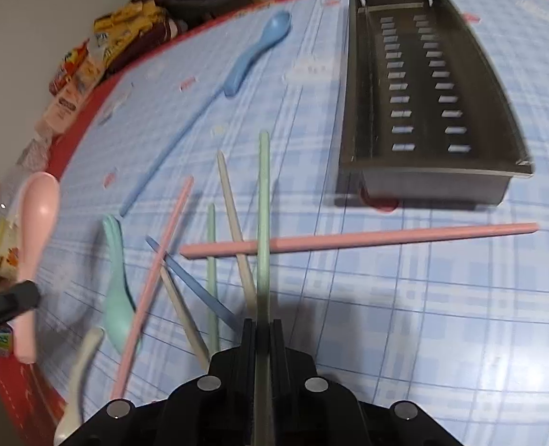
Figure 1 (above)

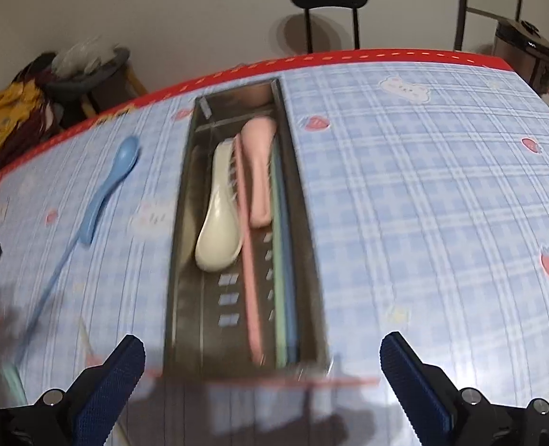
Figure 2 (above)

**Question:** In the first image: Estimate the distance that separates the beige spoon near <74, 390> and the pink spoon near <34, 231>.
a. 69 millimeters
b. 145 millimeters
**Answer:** b

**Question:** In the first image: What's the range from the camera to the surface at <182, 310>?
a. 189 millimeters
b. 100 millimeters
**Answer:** a

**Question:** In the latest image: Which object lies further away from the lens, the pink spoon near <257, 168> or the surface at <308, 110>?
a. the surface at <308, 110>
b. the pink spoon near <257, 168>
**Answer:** a

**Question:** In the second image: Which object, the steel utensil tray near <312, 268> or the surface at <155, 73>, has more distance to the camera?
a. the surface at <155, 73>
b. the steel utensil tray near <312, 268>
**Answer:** a

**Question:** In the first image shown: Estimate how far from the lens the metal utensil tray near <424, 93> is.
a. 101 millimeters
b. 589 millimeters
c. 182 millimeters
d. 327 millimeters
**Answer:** c

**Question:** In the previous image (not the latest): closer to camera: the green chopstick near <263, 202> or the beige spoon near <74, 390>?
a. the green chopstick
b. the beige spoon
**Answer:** a

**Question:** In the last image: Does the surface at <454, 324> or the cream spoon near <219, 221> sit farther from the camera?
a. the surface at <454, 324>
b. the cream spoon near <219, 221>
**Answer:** b

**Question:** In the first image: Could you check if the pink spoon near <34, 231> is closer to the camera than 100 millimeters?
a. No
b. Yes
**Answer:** a

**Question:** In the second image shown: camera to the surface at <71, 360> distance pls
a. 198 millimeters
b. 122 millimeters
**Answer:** a

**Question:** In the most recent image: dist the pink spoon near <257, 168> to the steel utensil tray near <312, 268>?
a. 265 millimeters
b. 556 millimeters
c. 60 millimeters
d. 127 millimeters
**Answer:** d

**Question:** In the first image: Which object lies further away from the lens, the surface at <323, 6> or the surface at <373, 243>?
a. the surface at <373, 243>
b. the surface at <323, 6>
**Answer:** b

